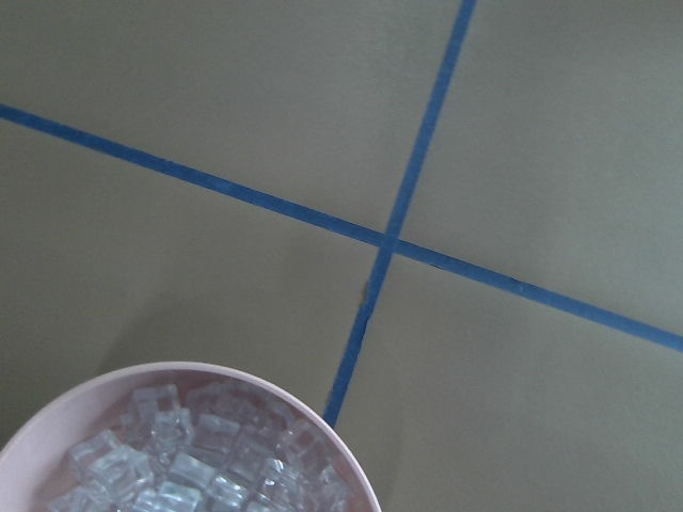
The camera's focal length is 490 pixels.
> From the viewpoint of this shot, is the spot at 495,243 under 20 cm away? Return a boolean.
False
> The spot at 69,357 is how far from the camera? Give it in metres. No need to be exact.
It's 0.33 m away.
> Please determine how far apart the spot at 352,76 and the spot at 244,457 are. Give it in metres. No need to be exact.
0.26 m or so.
